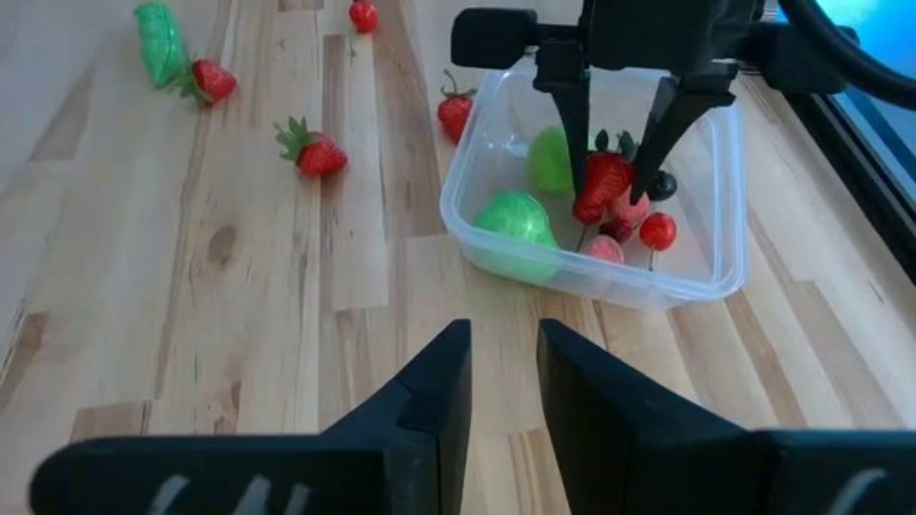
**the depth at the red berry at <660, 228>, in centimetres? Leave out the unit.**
31.0

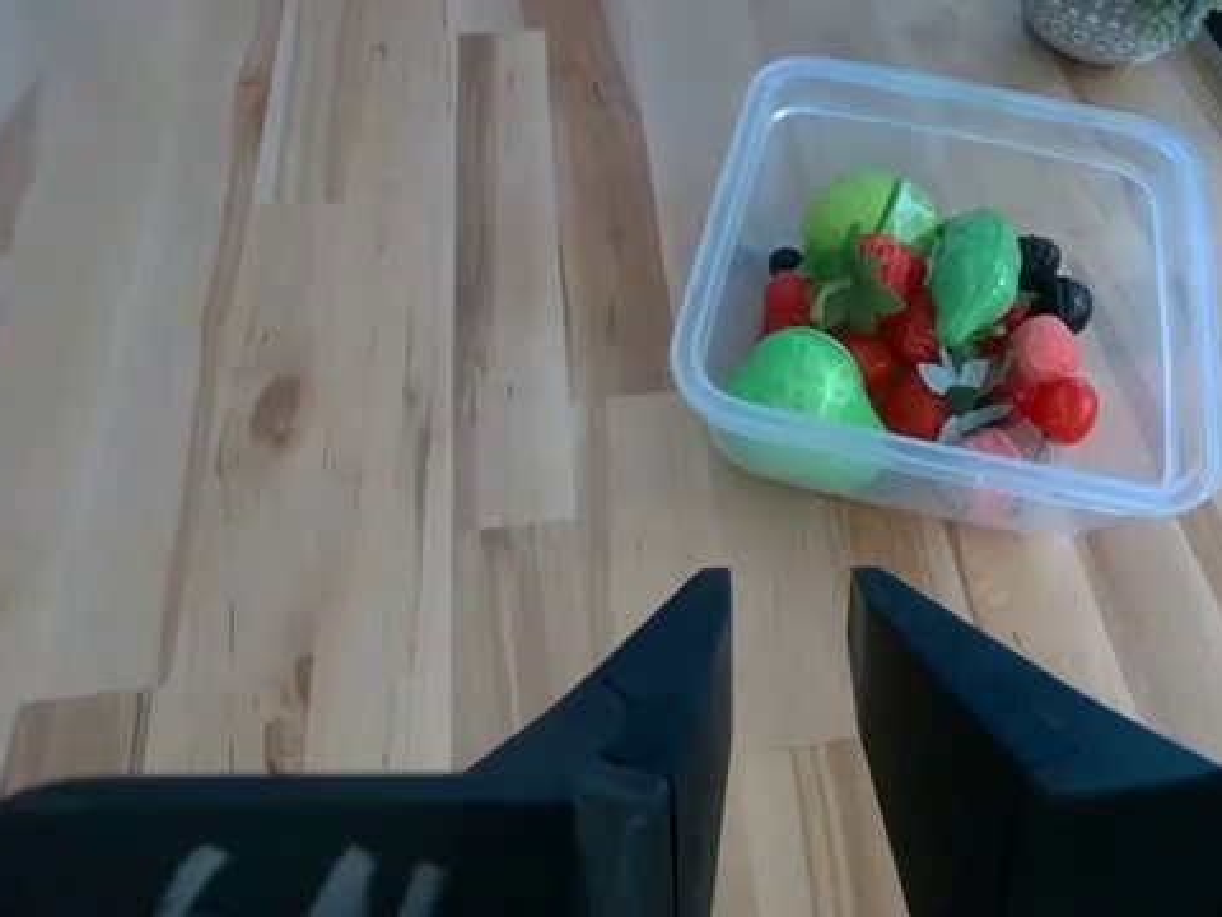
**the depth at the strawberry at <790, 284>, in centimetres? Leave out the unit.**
32.0

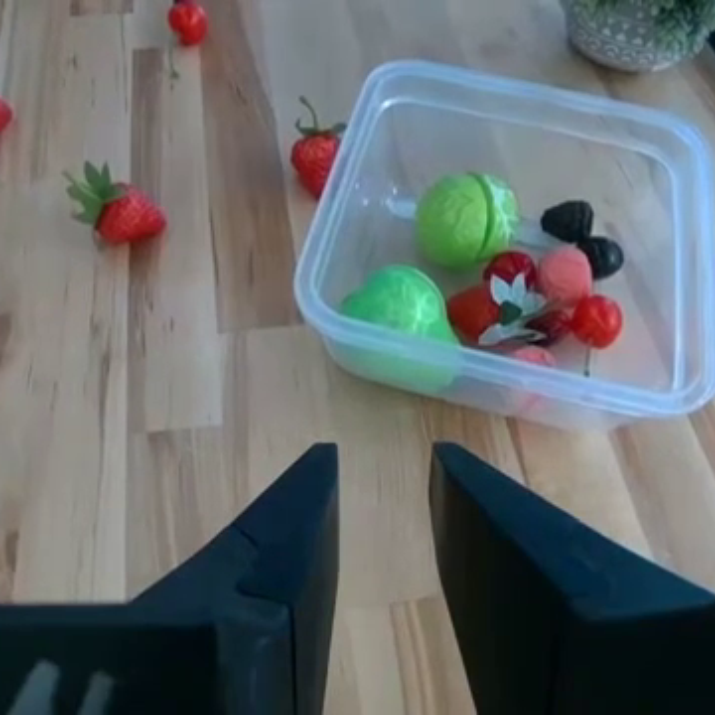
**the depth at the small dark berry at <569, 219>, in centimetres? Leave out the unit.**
33.6

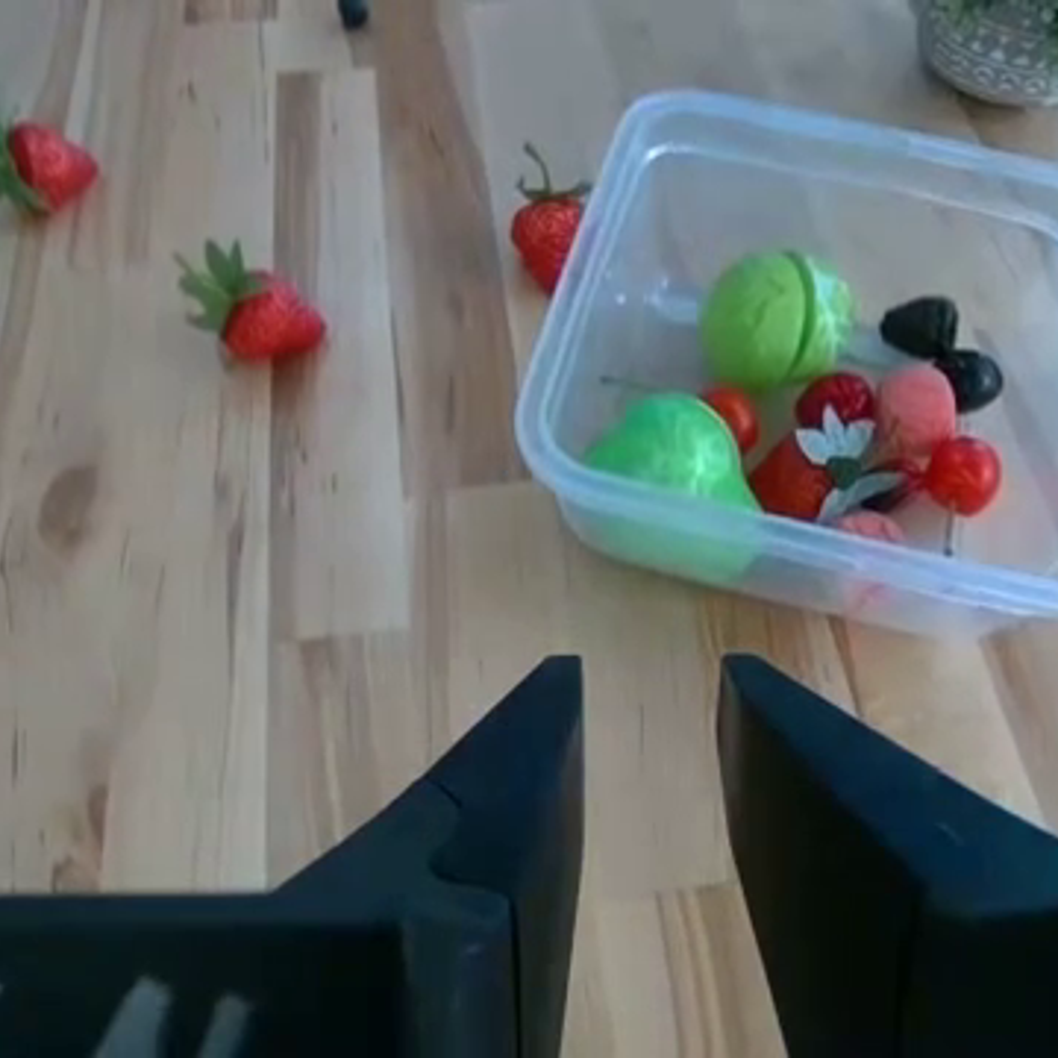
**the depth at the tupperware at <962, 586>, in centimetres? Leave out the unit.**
25.1

